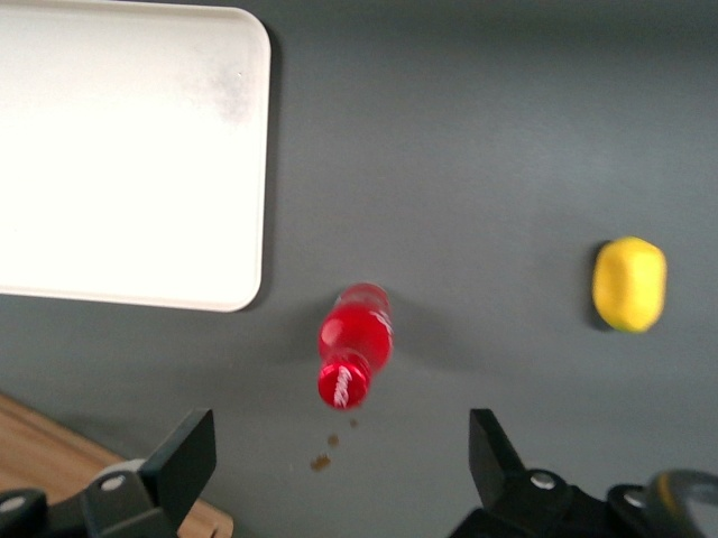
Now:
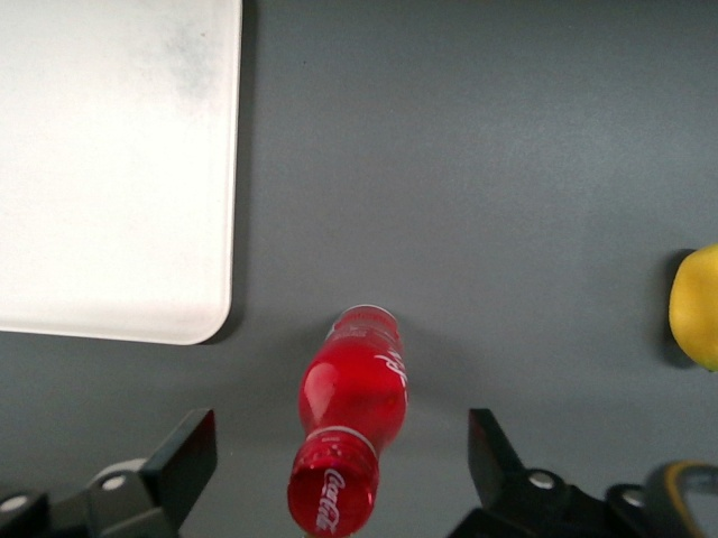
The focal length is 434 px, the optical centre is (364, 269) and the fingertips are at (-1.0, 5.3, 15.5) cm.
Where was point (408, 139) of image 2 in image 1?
[397, 155]
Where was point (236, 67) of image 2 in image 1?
[265, 99]
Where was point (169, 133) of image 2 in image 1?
[214, 149]
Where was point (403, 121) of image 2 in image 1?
[393, 141]
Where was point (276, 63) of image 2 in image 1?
[296, 95]
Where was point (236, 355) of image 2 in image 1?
[263, 320]
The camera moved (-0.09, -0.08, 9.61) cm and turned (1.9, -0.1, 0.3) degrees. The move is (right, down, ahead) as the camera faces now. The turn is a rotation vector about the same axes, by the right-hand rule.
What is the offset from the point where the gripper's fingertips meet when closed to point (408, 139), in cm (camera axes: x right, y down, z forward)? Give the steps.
In image 1: (397, 155)
Lens distortion: small
With the camera's turn undone = (397, 155) rotated by (-1.9, 0.1, -0.3) degrees = (397, 170)
Disparity in y = 170 - 139 = 31 px
Pixels from centre = 170 - 269 = -99 px
Depth = (focal length * move down - pixels from centre * move ahead) / disparity = (434 * (-0.08) - (-99) * 9.61) / 31 = (-34.72 - (-951.39)) / 31 = 916.67 / 31 = 29.6 cm
Right of the camera = (x - centre x) * depth / focal length = (408 - 364) * 29.6 / 434 = 3.0 cm
Down from the camera = (y - centre y) * depth / focal length = (139 - 269) * 29.6 / 434 = -8.9 cm
Offset = (right, down, depth) - fingertips = (3.0, -8.9, 29.6) - (-1.0, 5.3, 15.5) = (4.0, -14.2, 14.1) cm
Between the fingers? no
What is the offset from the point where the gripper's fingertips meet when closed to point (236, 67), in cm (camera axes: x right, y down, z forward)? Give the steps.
In image 1: (265, 99)
Lens distortion: small
With the camera's turn undone = (265, 99) rotated by (-1.9, 0.1, -0.3) degrees = (266, 116)
Disparity in y = 116 - 67 = 49 px
Pixels from centre = 116 - 269 = -153 px
Depth = (focal length * move down - pixels from centre * move ahead) / disparity = (434 * (-0.08) - (-153) * 9.61) / 49 = (-34.72 - (-1470.33)) / 49 = 1435.61 / 49 = 29.3 cm
Right of the camera ~ -8.8 cm
Down from the camera ~ -13.8 cm
Offset = (right, down, depth) - fingertips = (-8.8, -13.8, 29.3) - (-1.0, 5.3, 15.5) = (-7.8, -19.1, 13.8) cm
Between the fingers? no
